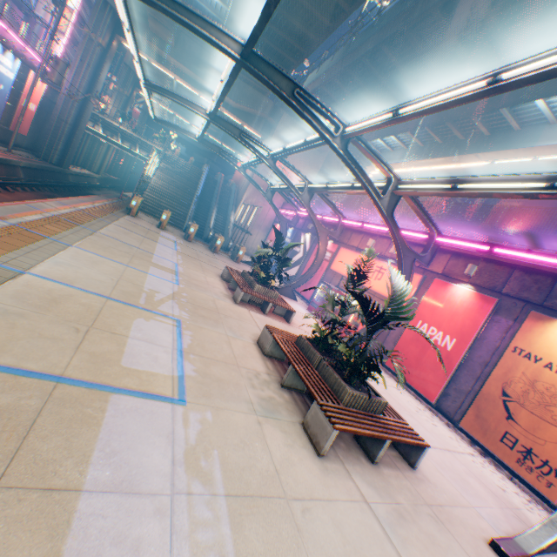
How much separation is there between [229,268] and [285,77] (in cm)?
841

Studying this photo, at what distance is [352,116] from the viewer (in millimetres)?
23156

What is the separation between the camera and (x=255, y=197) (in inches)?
1187

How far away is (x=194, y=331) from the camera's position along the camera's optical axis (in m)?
6.87

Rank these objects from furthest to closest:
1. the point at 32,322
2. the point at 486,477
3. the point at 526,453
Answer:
the point at 526,453
the point at 486,477
the point at 32,322

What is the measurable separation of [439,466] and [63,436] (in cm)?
735

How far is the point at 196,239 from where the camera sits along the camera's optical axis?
23.1m

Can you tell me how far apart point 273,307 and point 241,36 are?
60.0 feet

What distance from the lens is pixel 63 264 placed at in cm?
686

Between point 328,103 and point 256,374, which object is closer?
point 256,374

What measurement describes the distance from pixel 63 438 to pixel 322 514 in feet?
10.6

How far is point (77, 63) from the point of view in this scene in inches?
899

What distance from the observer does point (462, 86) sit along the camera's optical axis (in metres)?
5.27

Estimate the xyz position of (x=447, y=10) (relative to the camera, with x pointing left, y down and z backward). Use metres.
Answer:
(-7.71, -12.19, -12.69)

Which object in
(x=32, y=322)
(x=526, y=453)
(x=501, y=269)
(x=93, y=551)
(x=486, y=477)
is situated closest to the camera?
(x=93, y=551)

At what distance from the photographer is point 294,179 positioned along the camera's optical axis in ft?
102

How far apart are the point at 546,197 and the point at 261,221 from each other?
26.7m

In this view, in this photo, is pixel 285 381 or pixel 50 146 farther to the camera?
pixel 50 146

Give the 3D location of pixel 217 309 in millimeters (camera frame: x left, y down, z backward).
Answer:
(2029, 1022, -9211)

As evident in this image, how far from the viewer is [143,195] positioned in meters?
26.6

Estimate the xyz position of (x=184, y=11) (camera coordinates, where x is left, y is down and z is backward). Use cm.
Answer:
(228, -644, -672)

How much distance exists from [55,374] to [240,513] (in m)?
2.90

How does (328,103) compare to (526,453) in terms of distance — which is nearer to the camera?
(526,453)
